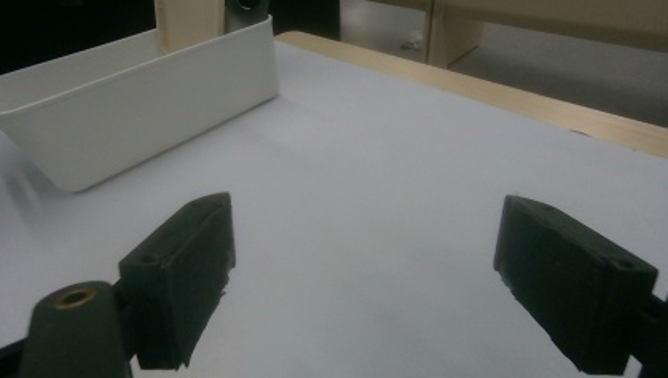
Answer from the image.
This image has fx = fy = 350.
measured distance the bin at pixel (139, 99) to the spot at (66, 227): 131mm.
depth reading for the bin at pixel (139, 99): 326mm.
straight-line distance the spot at (630, 39) to the spot at (287, 136): 1511mm.
farther one between the spot at (289, 50) and the spot at (287, 136): The spot at (289, 50).
farther one between the spot at (286, 271) and the spot at (630, 39): The spot at (630, 39).
distance from camera to the spot at (66, 227): 301mm.
